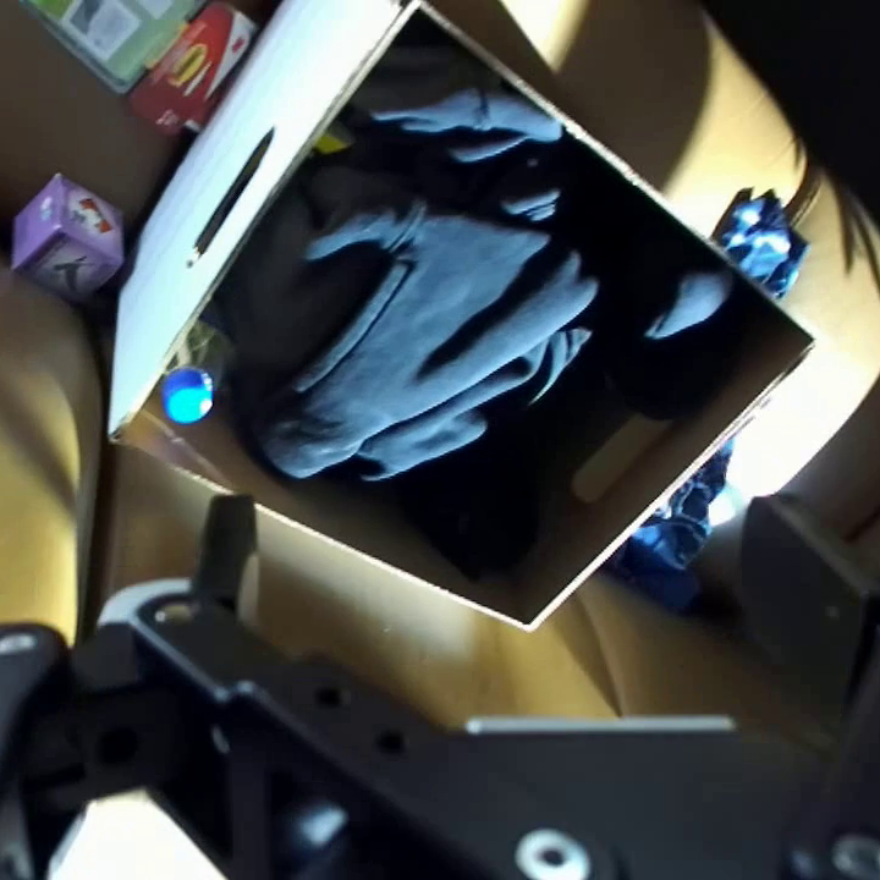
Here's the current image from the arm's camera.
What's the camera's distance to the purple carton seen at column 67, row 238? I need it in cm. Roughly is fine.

69 cm.

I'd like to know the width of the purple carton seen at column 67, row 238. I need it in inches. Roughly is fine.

4 in.

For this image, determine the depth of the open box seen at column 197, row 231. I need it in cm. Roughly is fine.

60 cm.

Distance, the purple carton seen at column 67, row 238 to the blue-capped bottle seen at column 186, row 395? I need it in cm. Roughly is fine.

19 cm.

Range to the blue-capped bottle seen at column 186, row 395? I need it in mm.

597 mm.

